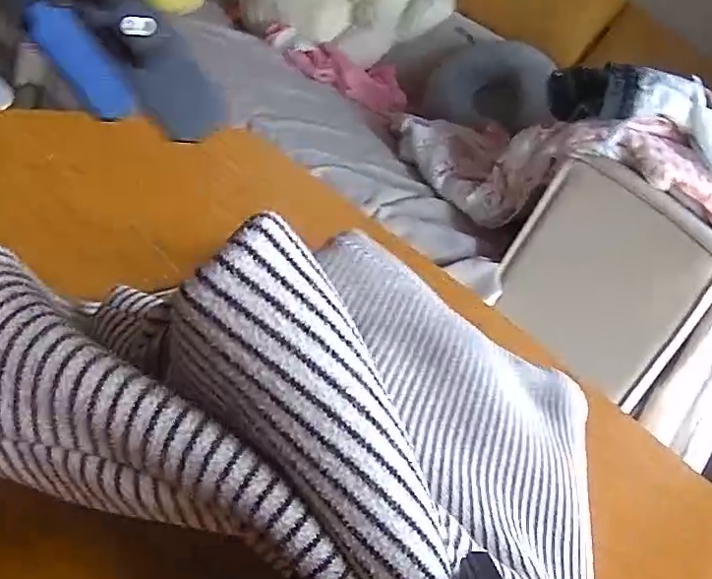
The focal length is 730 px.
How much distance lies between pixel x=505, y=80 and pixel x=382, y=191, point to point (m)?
0.583
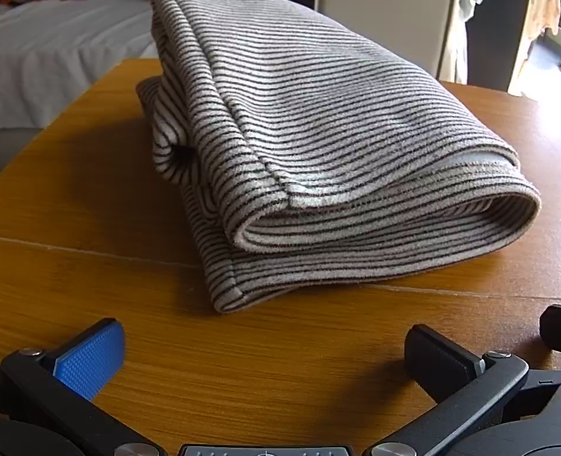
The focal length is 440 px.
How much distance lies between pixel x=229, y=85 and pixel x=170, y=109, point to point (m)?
0.027
